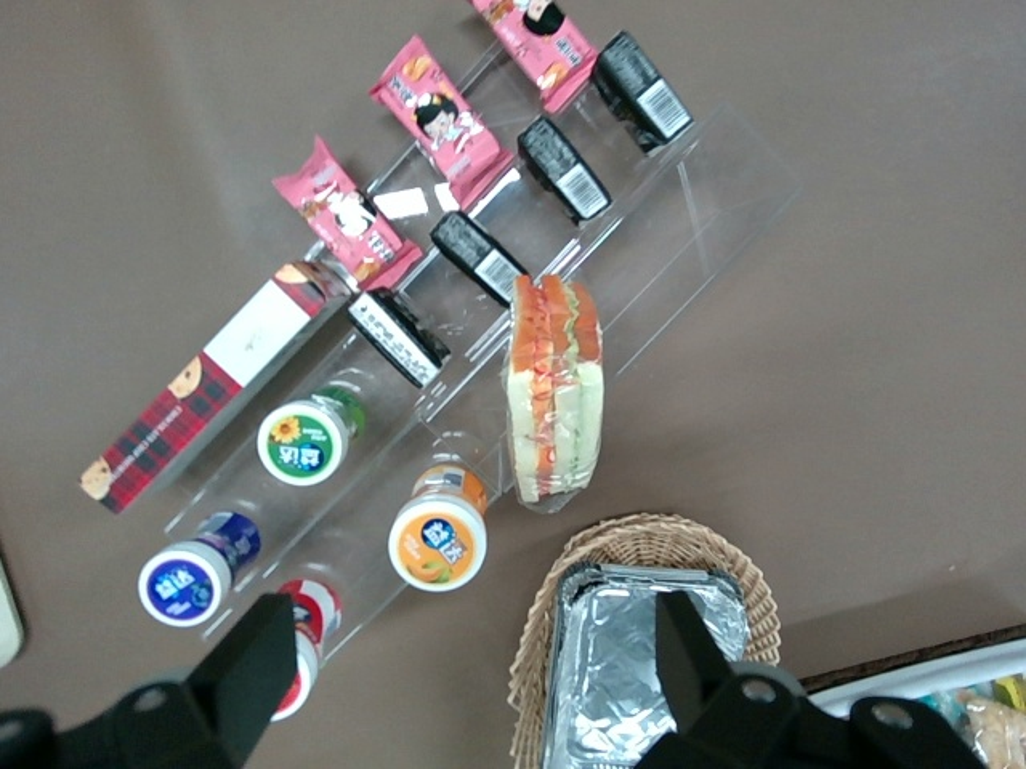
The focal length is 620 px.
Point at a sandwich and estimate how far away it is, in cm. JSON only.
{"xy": [553, 390], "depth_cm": 31.5}
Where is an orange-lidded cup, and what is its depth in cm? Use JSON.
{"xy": [440, 543], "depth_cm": 34.5}
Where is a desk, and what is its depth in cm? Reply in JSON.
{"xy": [834, 305], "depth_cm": 56.1}
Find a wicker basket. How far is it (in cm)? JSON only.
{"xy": [643, 553], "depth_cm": 54.7}
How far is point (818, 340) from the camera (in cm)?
56.5
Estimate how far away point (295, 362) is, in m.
0.545
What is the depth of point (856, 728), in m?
0.091
